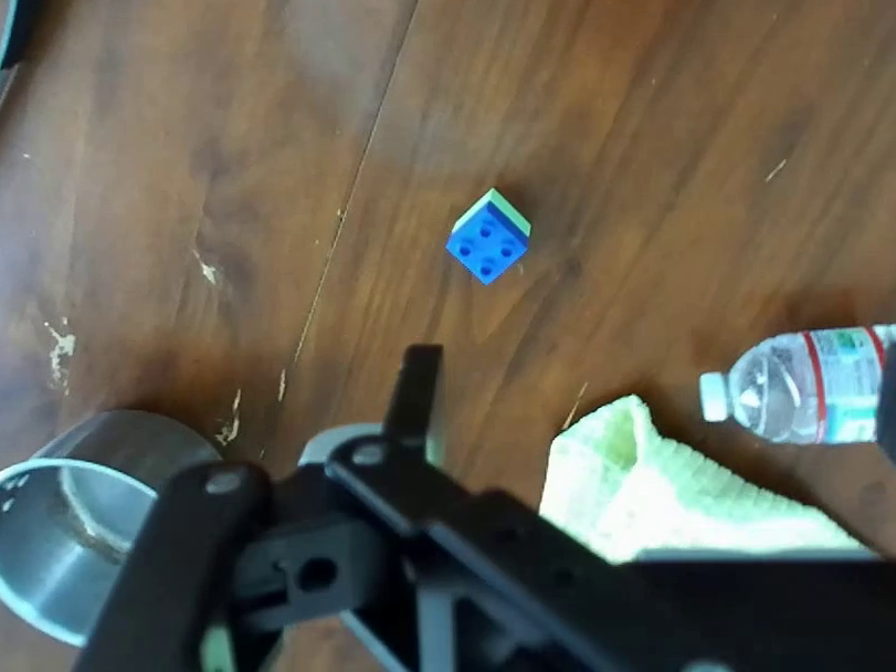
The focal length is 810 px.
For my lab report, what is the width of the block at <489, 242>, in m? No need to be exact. 0.04 m
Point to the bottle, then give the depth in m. <843, 381>, 0.44 m
